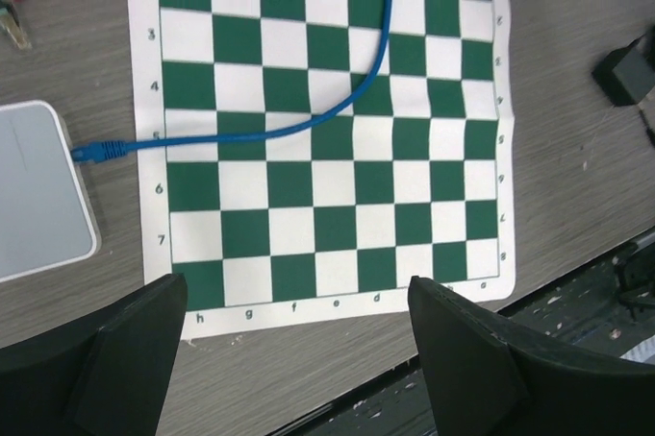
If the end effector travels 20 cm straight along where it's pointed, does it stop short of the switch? no
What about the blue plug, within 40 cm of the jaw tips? yes
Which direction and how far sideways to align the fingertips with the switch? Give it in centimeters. 17.6 cm to the left, more or less.
